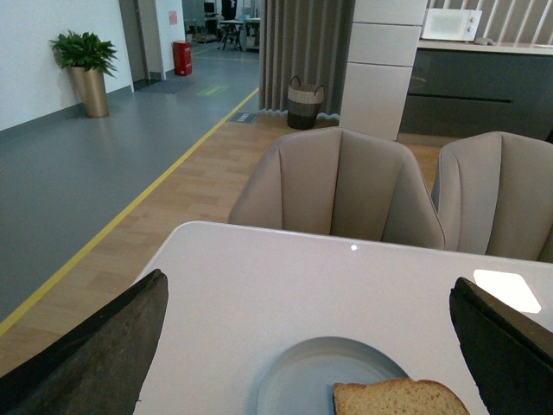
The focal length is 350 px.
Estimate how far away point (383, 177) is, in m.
0.801
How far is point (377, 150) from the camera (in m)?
0.800
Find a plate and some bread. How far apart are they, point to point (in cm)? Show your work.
Plate: at (298, 382), depth ≈ 43.8 cm
Bread: at (402, 395), depth ≈ 38.9 cm
Gap across the image ≈ 11.5 cm
Depth gap = 43.8 − 38.9 = 4.9 cm
Straight-line distance = √(gap across the image² + depth gap²) = √(11.5² + 4.9²) = 12.5 cm
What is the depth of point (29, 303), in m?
1.411
